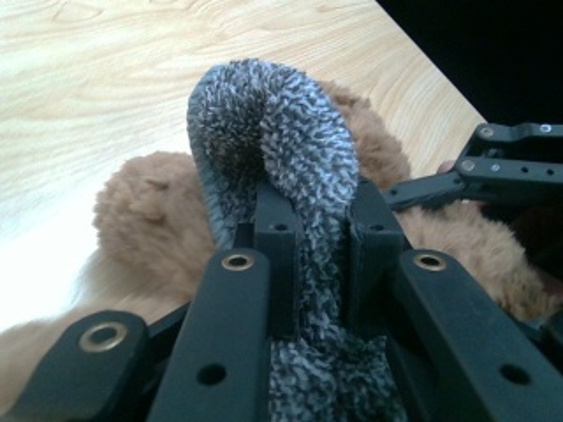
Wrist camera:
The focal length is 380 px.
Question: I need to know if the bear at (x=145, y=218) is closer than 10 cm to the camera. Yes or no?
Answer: no

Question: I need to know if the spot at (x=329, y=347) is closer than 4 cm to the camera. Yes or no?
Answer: no

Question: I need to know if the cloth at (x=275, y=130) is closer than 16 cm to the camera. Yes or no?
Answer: yes

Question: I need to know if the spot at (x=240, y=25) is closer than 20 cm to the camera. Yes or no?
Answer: no

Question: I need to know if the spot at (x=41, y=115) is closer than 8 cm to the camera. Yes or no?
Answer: no

